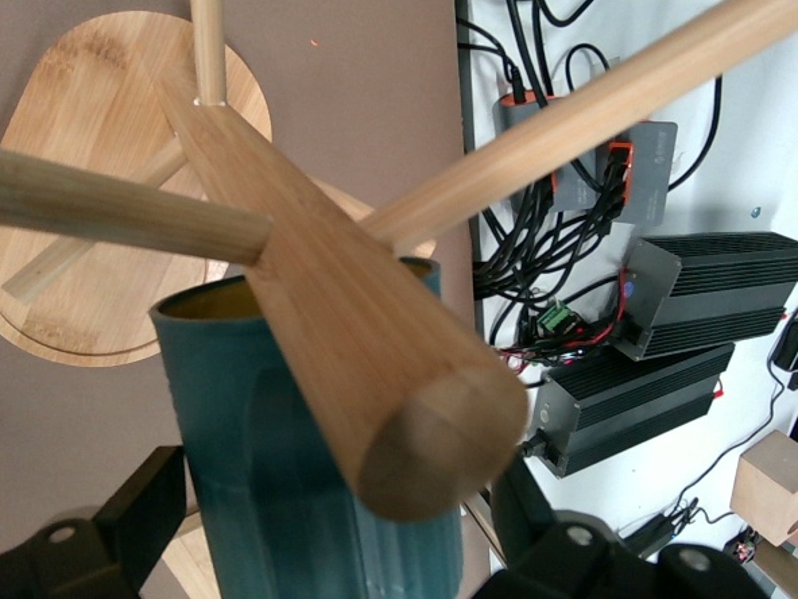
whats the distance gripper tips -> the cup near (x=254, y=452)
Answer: The straight-line distance between the gripper tips and the cup near (x=254, y=452) is 2.7 inches.
